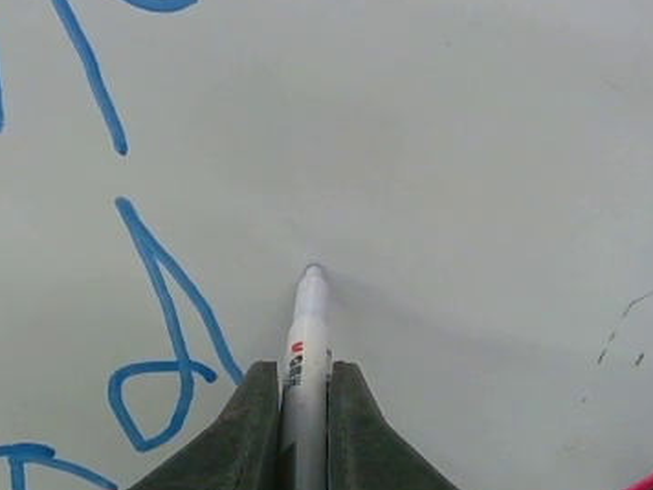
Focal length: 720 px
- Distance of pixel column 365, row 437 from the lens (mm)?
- approx. 99 millimetres
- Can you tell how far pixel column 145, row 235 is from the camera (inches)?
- approx. 7.0 inches
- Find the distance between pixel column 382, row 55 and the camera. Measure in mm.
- approx. 173 millimetres
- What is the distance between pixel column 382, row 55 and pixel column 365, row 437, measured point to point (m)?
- approx. 0.103 metres
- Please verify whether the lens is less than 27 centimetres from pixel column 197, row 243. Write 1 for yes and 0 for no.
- 1
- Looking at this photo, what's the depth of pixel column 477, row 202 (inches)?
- approx. 7.5 inches
